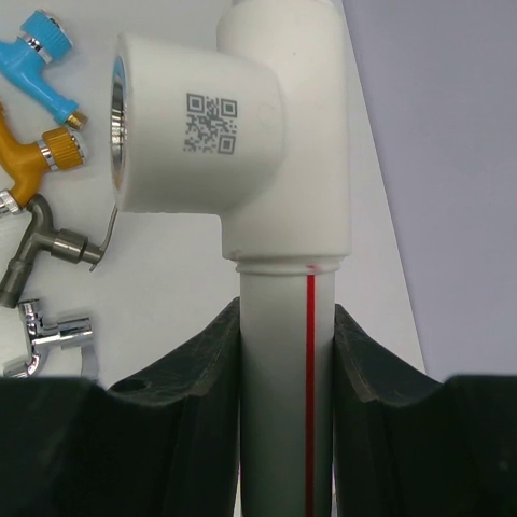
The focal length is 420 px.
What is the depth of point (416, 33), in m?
0.550
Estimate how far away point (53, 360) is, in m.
0.411
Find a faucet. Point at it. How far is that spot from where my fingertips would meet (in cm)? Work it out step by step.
Where the fingertips would meet: pixel (286, 309), depth ~ 14.9 cm
Faucet: pixel (42, 42), depth ~ 37.7 cm
Forward = object depth - fingertip depth = 37.7 - 14.9 = 22.8 cm
Right of the fingertips ~ -22.5 cm
Down from the fingertips ~ -21.3 cm
Distance = sqrt(forward**2 + right**2 + down**2) = sqrt(22.8**2 + (-22.5)**2 + (-21.3)**2) = 38.5 cm
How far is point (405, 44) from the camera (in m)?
0.568
